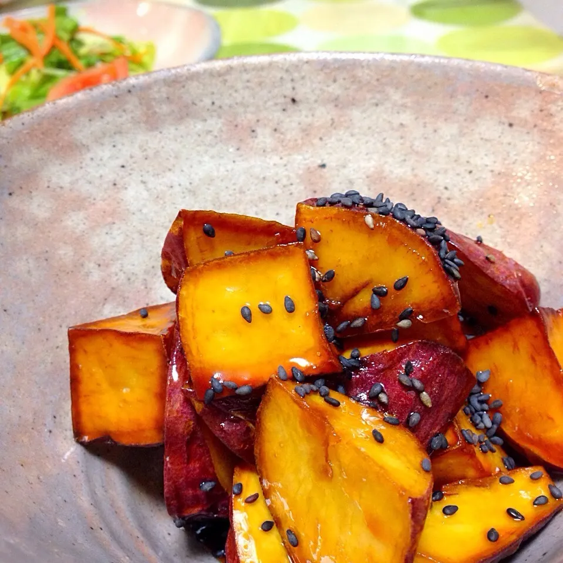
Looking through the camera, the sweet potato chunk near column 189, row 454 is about 17.7 cm away.
